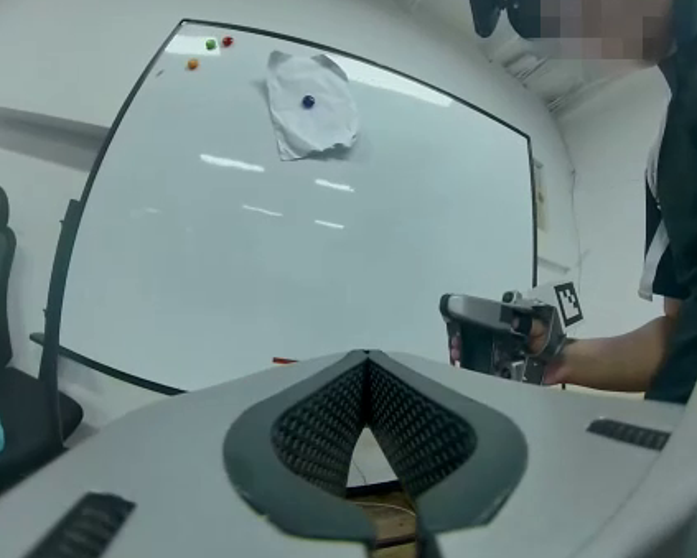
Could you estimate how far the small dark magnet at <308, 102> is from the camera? ~49.3 cm
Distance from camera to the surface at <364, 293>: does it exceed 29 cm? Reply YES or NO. YES
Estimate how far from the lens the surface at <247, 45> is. ~45.0 cm
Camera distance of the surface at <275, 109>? ~47.7 cm
